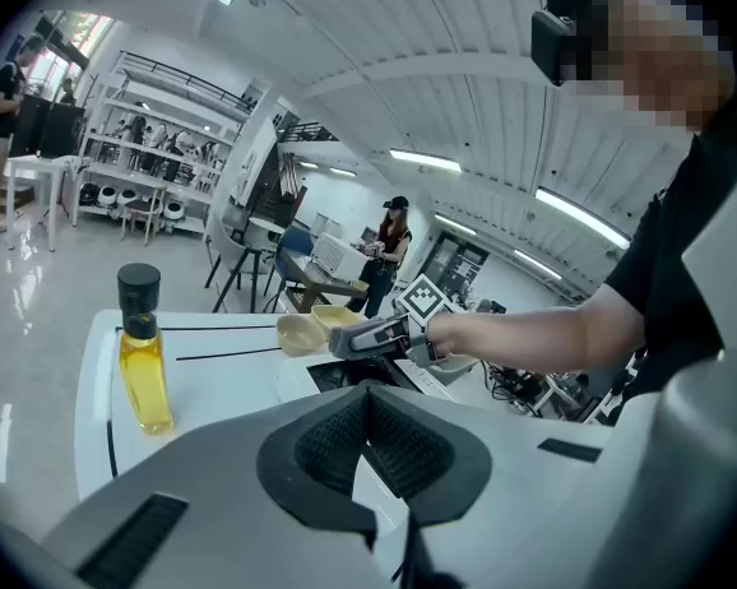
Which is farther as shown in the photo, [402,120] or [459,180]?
[459,180]

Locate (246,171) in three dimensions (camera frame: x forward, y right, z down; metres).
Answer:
(4.346, -3.439, -3.507)

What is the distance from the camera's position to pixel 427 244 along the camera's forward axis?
5.70m

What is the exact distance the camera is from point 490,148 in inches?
79.10

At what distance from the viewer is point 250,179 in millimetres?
4308

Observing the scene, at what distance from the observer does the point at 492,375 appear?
3.44 meters

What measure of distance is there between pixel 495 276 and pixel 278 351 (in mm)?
6234

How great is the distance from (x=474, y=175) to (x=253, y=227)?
3971 millimetres

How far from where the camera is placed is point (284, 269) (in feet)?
5.61

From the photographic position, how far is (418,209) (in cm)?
489.9

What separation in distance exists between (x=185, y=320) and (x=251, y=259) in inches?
49.48

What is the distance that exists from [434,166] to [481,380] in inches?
162.40

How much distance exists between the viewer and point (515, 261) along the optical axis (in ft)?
15.78

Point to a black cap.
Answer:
(139, 284)

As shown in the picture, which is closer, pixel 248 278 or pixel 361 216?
pixel 248 278

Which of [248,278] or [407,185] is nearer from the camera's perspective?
[248,278]

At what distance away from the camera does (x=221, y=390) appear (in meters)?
0.24

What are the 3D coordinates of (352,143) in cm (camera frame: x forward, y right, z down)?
(357.0, -33.6, -331.9)
